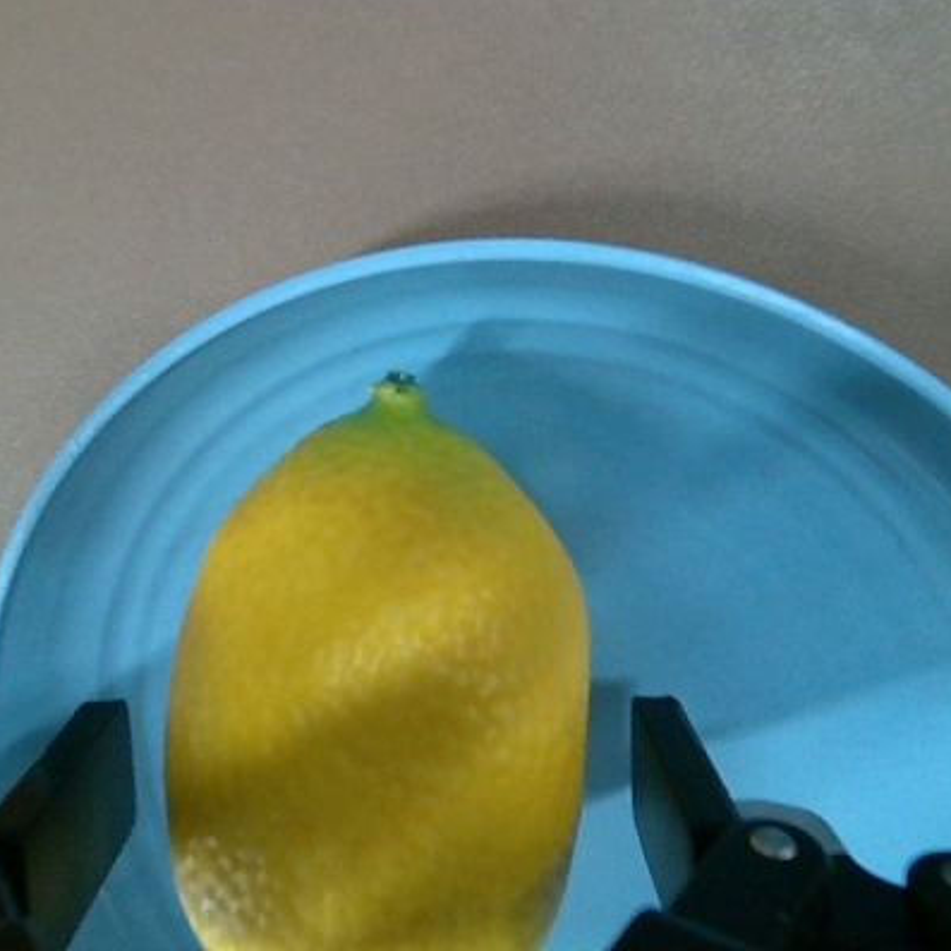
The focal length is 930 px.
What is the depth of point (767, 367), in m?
0.138
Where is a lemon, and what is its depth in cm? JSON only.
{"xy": [379, 691], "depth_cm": 11.3}
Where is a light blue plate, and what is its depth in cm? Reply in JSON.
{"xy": [822, 592], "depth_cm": 14.9}
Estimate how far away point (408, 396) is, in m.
0.138
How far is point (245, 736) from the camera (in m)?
0.117
